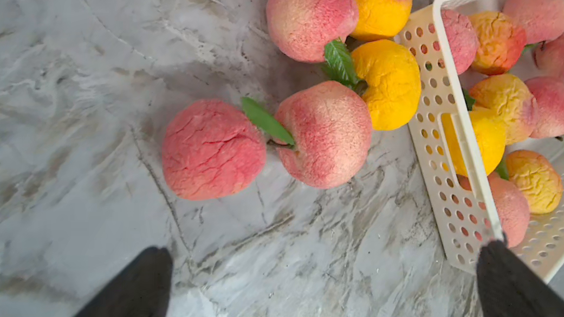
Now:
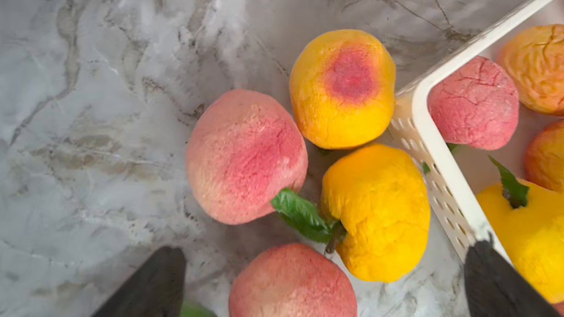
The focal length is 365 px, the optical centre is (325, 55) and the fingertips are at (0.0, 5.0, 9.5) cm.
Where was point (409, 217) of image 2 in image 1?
[413, 83]
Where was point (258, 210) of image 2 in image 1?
[326, 41]
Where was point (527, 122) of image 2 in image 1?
[469, 75]
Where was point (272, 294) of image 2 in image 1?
[331, 95]
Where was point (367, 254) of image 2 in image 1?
[384, 99]
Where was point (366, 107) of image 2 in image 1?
[399, 4]
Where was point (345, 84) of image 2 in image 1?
out of view
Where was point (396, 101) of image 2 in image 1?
[410, 14]
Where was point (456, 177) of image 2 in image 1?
[449, 60]
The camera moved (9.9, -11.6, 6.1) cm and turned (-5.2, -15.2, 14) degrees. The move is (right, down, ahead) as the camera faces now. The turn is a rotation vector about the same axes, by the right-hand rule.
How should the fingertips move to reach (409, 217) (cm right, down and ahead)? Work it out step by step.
Match in image 1: (413, 83)
Lens distortion: small
Corrected for the turn = (413, 83) rotated by (5.2, 15.2, -14) degrees = (525, 14)
Disparity in y = 14 − 217 = -203 px
Pixels from centre = 14 − 55 = -41 px
Depth = (focal length × move down − pixels from centre × move ahead) / disparity = (365 × (-11.6) − (-41) × 6.1) / (-203) = (-4234 − (-250.1)) / (-203) = -3983.9 / (-203) = 19.6 cm
Right of the camera ≈ 4.6 cm
Down from the camera ≈ 8.1 cm
From the fingertips = (right, down, depth) − fingertips = (4.6, 8.1, 19.6) − (0.0, 5.0, 9.5) = (4.6, 3.1, 10.1) cm
Would the fingertips close on that exact spot? no
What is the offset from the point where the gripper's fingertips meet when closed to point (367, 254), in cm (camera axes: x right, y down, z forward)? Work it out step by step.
Match in image 1: (384, 99)
Lens distortion: small
Corrected for the turn = (384, 99) rotated by (5.2, 15.2, -14) degrees = (495, 39)
Disparity in y = 39 − 254 = -215 px
Pixels from centre = 39 − 55 = -16 px
Depth = (focal length × move down − pixels from centre × move ahead) / disparity = (365 × (-11.6) − (-16) × 6.1) / (-215) = (-4234 − (-97.6)) / (-215) = -4136.4 / (-215) = 19.2 cm
Right of the camera ≈ 2.2 cm
Down from the camera ≈ 9.8 cm
From the fingertips = (right, down, depth) − fingertips = (2.2, 9.8, 19.2) − (0.0, 5.0, 9.5) = (2.2, 4.8, 9.7) cm
Would the fingertips close on that exact spot? no
